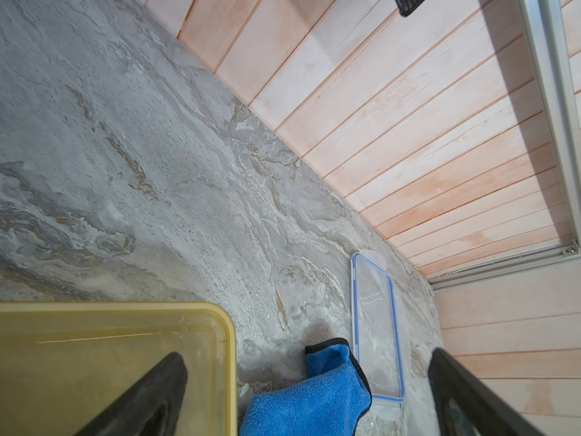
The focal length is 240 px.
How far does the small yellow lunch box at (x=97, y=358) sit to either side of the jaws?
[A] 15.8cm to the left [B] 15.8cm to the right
[A]
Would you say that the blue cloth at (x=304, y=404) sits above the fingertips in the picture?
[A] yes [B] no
[B]
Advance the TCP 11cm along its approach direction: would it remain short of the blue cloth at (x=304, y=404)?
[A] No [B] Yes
[A]
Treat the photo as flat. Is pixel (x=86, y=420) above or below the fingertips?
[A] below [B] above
[A]
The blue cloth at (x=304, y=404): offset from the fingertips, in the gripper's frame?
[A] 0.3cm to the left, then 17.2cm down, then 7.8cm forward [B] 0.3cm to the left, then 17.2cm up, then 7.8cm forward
[A]
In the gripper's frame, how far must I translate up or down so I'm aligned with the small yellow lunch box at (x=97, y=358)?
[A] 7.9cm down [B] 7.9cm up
[A]
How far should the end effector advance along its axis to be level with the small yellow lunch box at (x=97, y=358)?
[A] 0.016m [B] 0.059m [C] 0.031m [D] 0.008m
[B]
